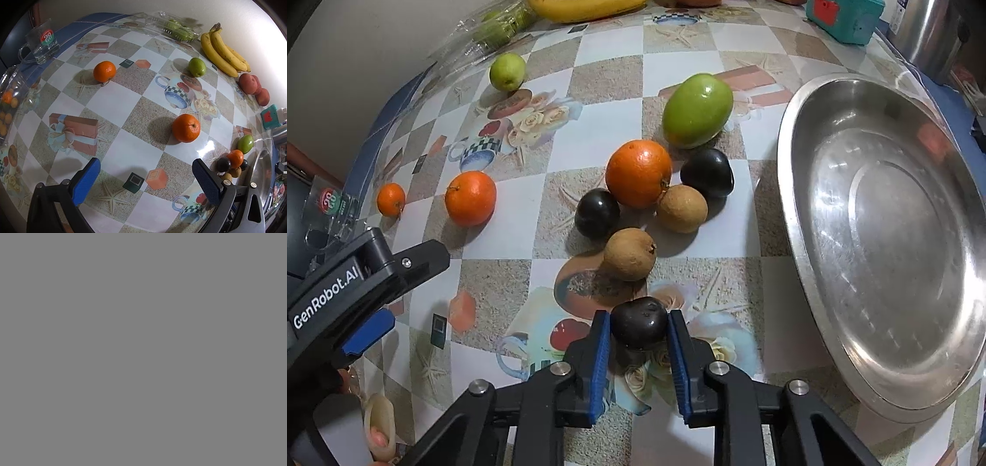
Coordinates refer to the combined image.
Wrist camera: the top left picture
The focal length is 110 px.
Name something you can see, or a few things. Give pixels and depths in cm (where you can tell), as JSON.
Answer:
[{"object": "green fruit", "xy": [196, 67], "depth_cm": 18.1}, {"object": "orange", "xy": [186, 128], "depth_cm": 13.1}, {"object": "glass mug", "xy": [44, 47]}, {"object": "jar", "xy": [7, 104]}]

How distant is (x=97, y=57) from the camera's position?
182 millimetres

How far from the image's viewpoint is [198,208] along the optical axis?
0.424 feet

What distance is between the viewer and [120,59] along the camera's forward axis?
0.616 ft

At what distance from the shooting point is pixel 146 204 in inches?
4.83

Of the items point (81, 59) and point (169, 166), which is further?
point (81, 59)

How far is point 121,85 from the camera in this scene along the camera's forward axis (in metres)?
0.17

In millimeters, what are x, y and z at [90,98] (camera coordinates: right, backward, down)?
(-86, -155, -44)

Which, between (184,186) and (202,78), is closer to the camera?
(184,186)

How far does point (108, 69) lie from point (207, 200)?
266mm

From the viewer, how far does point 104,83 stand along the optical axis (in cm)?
16.6

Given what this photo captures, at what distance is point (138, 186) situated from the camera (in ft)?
0.42

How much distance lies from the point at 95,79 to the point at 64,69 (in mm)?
92

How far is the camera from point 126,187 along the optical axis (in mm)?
126

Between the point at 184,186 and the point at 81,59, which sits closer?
the point at 184,186

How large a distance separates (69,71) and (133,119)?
0.17 metres

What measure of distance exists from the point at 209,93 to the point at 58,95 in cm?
29.9

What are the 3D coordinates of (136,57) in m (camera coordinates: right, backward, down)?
(-0.019, -0.195, -0.142)
